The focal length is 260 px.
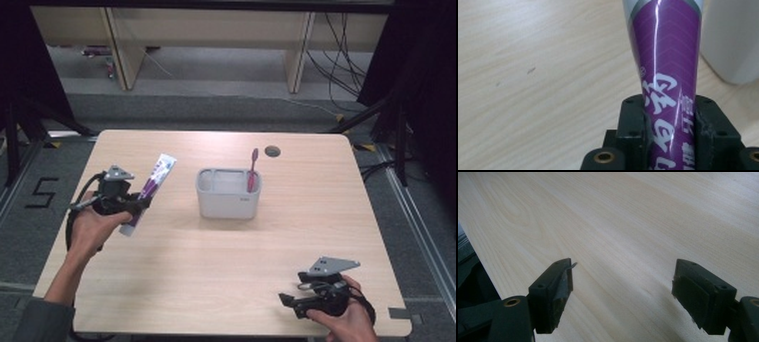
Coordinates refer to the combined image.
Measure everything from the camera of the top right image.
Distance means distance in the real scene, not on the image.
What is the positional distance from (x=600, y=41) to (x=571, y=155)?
0.124 m

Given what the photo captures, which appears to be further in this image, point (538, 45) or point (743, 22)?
point (538, 45)

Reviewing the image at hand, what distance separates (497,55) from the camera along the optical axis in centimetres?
28.3

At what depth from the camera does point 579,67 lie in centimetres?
26.6

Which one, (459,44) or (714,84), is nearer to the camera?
(714,84)

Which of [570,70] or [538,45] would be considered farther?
[538,45]

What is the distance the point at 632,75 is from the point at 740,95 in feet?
0.350

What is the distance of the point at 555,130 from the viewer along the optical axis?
0.233 metres

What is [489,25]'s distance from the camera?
0.305 metres

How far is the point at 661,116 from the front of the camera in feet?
0.274

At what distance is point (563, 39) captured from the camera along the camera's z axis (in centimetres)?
28.7

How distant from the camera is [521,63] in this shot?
274 millimetres

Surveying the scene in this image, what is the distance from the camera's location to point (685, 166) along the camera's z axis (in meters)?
0.079

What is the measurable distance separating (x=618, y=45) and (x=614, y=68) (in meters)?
0.029

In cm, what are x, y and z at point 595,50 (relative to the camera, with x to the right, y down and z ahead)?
(-1.2, -3.6, 27.6)

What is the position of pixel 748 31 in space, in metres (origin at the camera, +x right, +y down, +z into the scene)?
(0.108, -0.042, 0.188)

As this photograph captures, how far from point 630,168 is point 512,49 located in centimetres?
24.3
